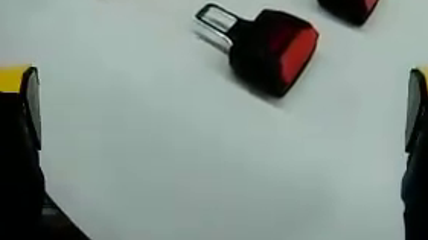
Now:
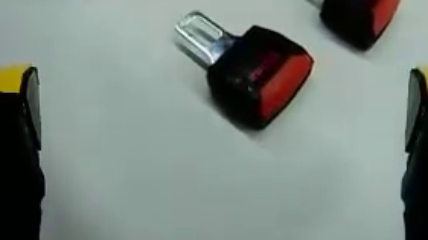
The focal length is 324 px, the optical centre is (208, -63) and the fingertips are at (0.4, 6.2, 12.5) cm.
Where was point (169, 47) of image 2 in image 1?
[188, 37]
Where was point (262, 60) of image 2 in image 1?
[277, 35]
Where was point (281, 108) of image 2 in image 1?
[297, 74]
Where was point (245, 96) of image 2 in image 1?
[267, 66]
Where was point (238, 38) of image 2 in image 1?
[251, 22]
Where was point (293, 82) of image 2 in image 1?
[305, 52]
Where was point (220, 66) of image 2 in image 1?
[239, 46]
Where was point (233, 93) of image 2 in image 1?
[256, 65]
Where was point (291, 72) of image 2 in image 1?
[303, 43]
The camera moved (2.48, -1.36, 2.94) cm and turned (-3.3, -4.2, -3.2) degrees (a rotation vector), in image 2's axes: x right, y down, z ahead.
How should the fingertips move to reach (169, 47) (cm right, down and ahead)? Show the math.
Same point in image 1: (188, 37)
Lens distortion: small
Without the rotation = (188, 37) rotated by (3.3, 4.2, 3.2) degrees = (207, 16)
Parallax in x = 207 - 169 = 38 px
Pixels from centre = 207 - 208 = -1 px
Depth = (focal length * move right - pixels from centre * move ahead) / parallax = (324 * 2.48 - (-1) * 2.94) / 38 = (803.52 - (-2.94)) / 38 = 806.46 / 38 = 21.2 cm
Right of the camera ≈ -2.7 cm
Down from the camera ≈ 7.6 cm
Offset = (right, down, depth) - fingertips = (-2.7, 7.6, 21.2) - (0.4, 6.2, 12.5) = (-3.1, 1.4, 8.7) cm
Would closing now pinch that exact spot? no
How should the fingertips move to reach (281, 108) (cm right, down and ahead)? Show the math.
Same point in image 1: (297, 74)
Lens distortion: too large to triangulate
Estimated depth ≈ 15.9 cm
Right of the camera ≈ 4.0 cm
Down from the camera ≈ 9.6 cm
Offset = (right, down, depth) - fingertips = (4.0, 9.6, 15.9) - (0.4, 6.2, 12.5) = (3.6, 3.4, 3.4) cm
Would closing now pinch that exact spot? no
